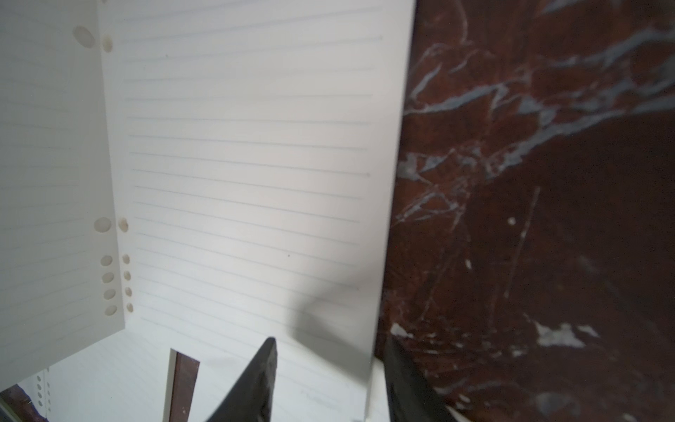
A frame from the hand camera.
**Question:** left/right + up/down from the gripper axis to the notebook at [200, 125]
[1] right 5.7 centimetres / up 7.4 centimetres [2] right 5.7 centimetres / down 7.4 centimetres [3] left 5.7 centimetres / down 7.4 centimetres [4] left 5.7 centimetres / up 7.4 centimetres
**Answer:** [4] left 5.7 centimetres / up 7.4 centimetres

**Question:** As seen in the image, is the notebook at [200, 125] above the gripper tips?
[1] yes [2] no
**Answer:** [1] yes

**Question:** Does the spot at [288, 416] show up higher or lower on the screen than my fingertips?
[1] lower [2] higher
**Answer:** [1] lower

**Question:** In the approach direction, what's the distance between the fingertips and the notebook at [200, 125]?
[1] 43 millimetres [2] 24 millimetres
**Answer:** [1] 43 millimetres

